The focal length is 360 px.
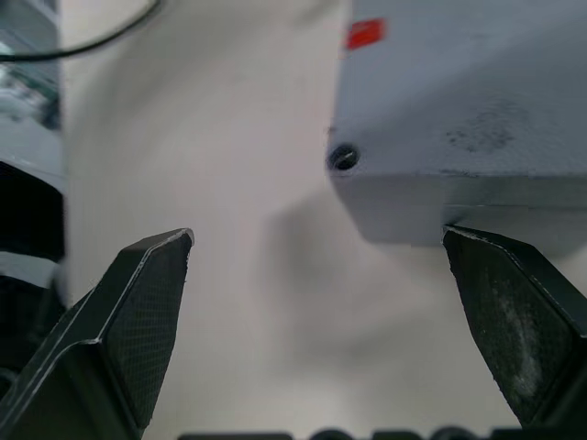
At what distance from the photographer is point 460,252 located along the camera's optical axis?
90mm

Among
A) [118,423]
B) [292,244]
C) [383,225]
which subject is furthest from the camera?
[292,244]

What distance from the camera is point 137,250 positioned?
0.249 ft

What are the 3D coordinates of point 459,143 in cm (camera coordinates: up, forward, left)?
(1.7, 8.3, -3.8)

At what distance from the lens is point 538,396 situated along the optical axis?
0.063 metres

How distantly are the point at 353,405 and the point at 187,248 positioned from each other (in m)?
0.070

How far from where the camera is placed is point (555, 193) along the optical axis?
0.261 ft

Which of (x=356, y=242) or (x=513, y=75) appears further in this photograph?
(x=356, y=242)

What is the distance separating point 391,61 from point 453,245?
5.2cm

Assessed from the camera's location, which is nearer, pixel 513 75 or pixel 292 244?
pixel 513 75

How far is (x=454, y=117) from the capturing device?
86mm

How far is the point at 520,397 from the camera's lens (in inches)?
2.67

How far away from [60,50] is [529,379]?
0.327 meters

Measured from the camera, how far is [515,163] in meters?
0.077

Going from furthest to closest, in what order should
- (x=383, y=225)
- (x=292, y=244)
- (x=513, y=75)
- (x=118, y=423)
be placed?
(x=292, y=244)
(x=383, y=225)
(x=513, y=75)
(x=118, y=423)

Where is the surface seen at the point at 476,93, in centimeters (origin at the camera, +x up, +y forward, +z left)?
(3.0, 8.7, -4.4)

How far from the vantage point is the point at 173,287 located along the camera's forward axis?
0.285 feet

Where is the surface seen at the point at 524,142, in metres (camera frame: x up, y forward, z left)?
(0.016, 0.079, -0.051)

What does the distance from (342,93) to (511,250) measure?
57 mm

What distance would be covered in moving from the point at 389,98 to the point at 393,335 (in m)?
0.071

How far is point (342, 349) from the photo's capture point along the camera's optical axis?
0.121 meters

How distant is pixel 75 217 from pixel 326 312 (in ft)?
0.504

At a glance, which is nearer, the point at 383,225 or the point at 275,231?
the point at 383,225
